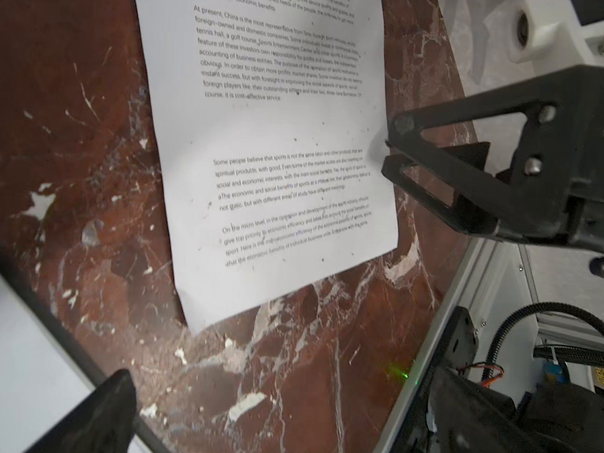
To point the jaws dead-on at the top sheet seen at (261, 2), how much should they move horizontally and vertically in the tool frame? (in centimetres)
Move 1.1 centimeters to the left and 10.7 centimeters up.
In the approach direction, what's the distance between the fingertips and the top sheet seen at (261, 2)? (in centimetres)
It's 17.9 centimeters.
